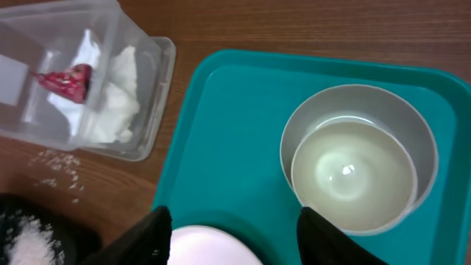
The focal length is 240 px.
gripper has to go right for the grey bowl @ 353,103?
Yes

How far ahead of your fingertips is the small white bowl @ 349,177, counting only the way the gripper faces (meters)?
0.125 meters

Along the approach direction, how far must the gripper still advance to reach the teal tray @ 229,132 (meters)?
0.200 meters

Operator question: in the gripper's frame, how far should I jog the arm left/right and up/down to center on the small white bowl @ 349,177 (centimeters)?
Right: 11.5 centimeters / down: 6.8 centimeters

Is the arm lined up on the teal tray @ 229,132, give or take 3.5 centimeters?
No

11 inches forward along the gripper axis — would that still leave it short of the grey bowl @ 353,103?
No

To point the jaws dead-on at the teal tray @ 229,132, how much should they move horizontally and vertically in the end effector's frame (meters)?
Left: 0.007 meters / down: 0.055 meters

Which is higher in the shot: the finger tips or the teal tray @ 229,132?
The teal tray @ 229,132

